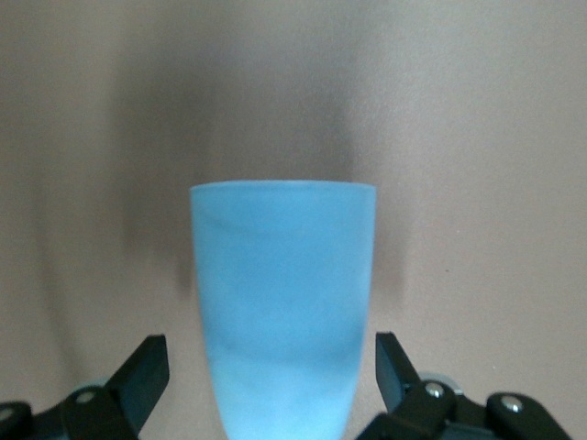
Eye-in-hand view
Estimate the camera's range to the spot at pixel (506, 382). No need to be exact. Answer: The spot at pixel (506, 382) appears at a camera distance of 0.19 m.
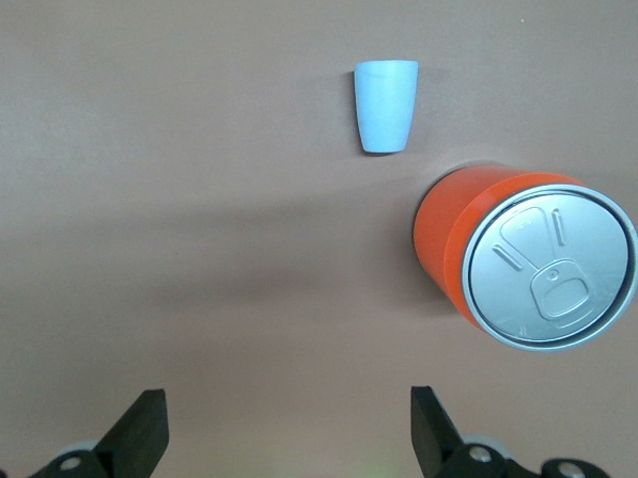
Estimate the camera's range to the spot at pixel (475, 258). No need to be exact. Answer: The spot at pixel (475, 258) appears at a camera distance of 0.39 m.
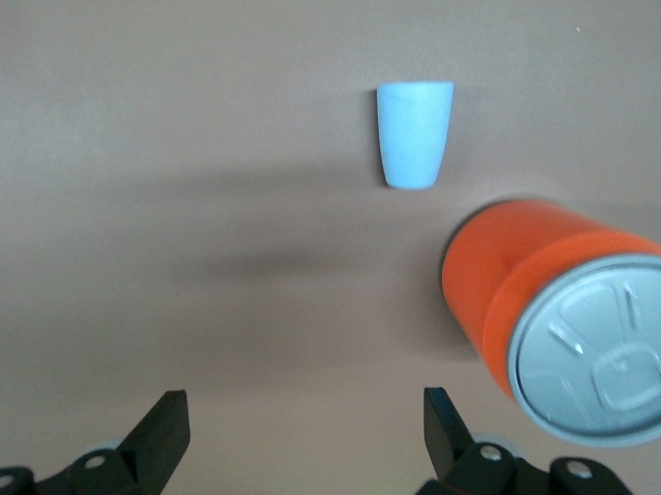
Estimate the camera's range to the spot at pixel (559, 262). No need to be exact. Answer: The spot at pixel (559, 262) appears at a camera distance of 0.30 m.
